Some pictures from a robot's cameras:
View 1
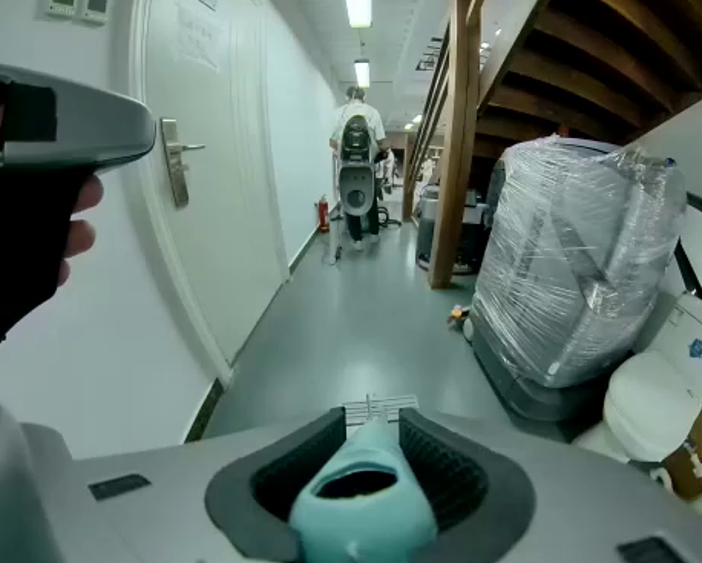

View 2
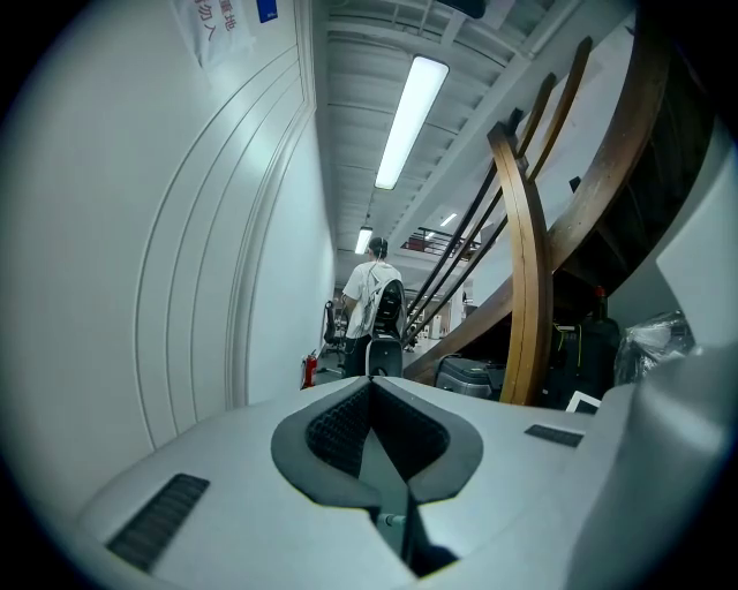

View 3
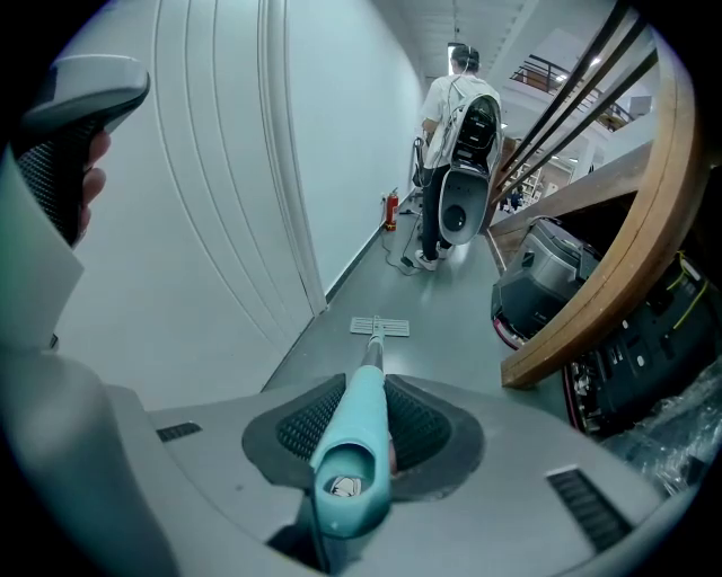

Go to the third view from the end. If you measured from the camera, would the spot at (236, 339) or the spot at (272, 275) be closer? the spot at (236, 339)
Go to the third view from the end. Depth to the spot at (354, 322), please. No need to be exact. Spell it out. five feet
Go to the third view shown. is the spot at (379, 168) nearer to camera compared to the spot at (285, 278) nope
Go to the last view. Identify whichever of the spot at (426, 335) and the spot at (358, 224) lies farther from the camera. the spot at (358, 224)
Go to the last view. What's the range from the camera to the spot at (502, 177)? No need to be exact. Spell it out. five feet
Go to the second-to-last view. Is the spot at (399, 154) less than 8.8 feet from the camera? yep
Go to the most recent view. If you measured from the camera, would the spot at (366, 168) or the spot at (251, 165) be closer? the spot at (251, 165)
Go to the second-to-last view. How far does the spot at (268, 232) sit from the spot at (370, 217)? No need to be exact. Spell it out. nine feet
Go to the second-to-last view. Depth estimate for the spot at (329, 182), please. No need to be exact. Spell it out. seven feet
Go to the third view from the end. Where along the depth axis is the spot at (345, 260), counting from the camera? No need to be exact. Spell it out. nine feet
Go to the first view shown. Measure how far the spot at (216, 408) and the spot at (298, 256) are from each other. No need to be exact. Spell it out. six feet
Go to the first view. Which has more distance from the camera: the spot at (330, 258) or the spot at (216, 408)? the spot at (330, 258)
